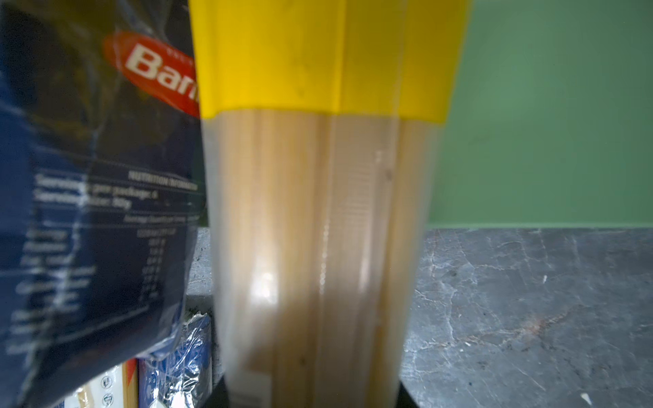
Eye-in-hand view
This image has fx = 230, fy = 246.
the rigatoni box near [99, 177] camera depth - 2.1 in.
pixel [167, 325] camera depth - 3.1 in.
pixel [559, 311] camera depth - 7.2 in.
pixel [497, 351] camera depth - 7.5 in.
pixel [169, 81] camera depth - 2.6 in.
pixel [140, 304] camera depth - 2.6 in.
